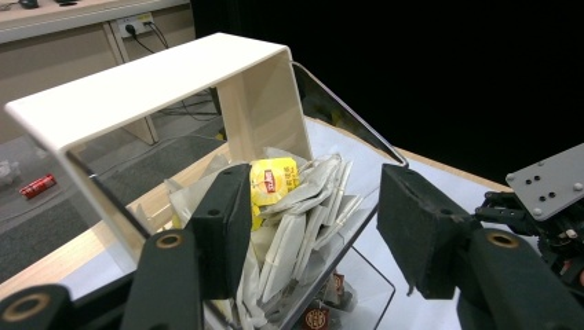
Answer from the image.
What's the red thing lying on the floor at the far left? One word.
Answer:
Can
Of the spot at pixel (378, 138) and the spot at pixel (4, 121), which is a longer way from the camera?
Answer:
The spot at pixel (4, 121)
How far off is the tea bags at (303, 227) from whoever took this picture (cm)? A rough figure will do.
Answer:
Roughly 15 cm
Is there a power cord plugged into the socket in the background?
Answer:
Yes, a black cord is plugged in there.
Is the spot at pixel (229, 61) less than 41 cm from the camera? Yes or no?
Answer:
Yes
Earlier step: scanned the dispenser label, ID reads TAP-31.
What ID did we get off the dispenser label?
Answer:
TAP-31
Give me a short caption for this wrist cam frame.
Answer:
Gripper over a box of sachets
